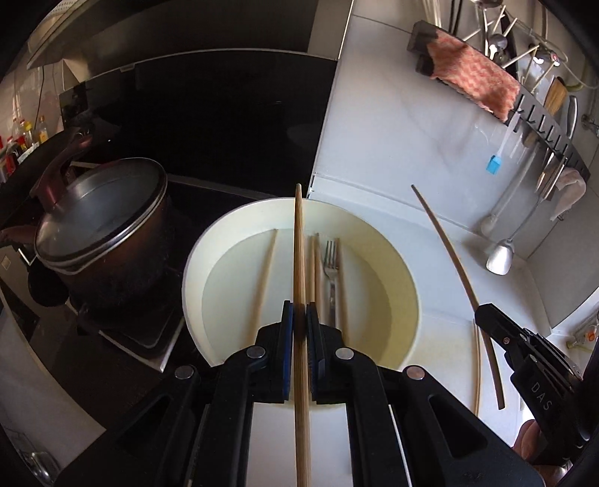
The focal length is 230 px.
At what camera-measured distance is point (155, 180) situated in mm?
222

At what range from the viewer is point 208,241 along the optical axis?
0.28 meters

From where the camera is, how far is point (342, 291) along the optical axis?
0.32 metres

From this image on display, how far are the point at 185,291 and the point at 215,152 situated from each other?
1.033ft

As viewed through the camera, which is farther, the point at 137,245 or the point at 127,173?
the point at 127,173

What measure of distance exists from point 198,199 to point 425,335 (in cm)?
48.7

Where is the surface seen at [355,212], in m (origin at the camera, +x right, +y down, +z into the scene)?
(0.122, -0.084, 0.487)

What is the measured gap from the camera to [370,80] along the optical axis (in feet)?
1.06

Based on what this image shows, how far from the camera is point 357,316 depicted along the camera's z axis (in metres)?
0.30

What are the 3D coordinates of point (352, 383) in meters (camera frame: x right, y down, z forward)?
(0.017, 0.042, 0.063)

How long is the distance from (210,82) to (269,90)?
114 millimetres

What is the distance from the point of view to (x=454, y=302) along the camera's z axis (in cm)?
36.5

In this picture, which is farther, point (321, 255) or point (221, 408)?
point (321, 255)

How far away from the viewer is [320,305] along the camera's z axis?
0.966 ft

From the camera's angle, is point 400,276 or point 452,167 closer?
point 400,276

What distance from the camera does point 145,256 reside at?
197 mm

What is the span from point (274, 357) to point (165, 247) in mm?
218

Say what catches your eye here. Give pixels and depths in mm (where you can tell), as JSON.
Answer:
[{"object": "fork", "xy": [331, 262], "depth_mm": 345}, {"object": "pink cloth", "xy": [476, 79]}, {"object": "white bowl", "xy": [397, 270], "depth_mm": 310}, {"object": "metal spatula", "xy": [500, 259]}, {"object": "blue brush", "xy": [493, 165]}, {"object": "glass lid", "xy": [101, 225]}]
